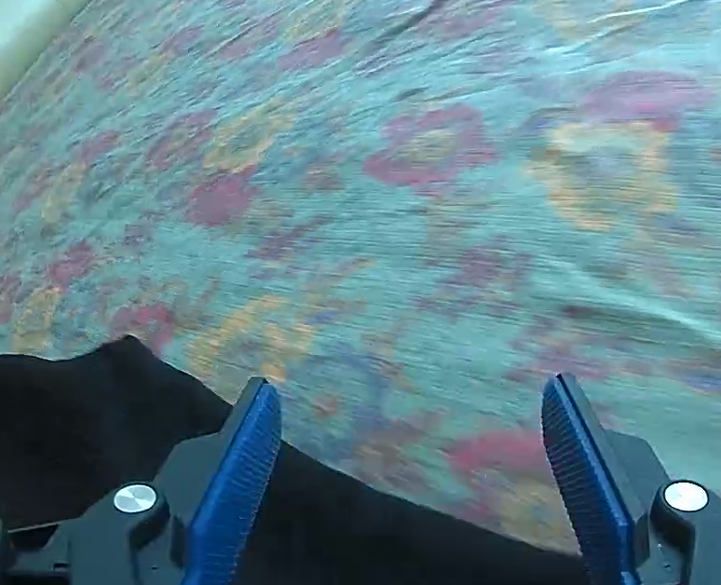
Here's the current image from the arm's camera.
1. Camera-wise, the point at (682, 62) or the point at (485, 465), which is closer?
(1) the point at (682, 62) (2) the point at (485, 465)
2
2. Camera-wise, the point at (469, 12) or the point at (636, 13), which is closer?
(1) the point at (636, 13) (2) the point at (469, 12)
1
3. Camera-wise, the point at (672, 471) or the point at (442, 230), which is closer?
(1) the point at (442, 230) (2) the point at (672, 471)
2
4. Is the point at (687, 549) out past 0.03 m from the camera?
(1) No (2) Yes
2
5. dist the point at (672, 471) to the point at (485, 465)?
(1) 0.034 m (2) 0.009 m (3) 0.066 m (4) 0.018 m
3
